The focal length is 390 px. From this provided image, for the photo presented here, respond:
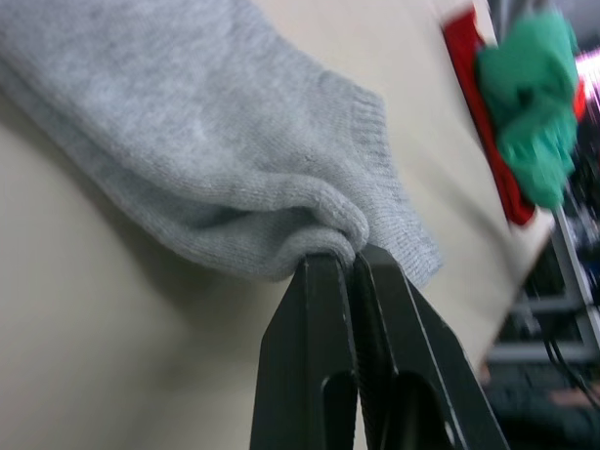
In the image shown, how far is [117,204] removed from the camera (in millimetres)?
87

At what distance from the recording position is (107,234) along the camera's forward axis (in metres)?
0.089

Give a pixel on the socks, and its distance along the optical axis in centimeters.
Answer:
[199, 174], 8.6 centimeters

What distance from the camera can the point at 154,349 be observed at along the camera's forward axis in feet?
0.299

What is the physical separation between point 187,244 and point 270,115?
50 millimetres

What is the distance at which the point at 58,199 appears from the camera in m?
0.084

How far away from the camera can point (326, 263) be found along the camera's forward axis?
76 millimetres

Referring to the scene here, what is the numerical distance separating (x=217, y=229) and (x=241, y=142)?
0.028 m

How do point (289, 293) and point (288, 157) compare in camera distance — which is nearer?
point (289, 293)

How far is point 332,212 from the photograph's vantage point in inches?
3.28

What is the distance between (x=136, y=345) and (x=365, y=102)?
110 mm

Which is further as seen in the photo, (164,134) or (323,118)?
(323,118)

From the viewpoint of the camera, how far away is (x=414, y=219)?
135 mm

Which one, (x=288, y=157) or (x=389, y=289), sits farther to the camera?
(x=288, y=157)

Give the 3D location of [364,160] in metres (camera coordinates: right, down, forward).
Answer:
(0.021, -0.021, 0.126)

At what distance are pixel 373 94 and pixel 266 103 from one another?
2.01 inches

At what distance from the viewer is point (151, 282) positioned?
96mm

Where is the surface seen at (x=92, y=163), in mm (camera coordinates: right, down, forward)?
(-46, -14, 84)
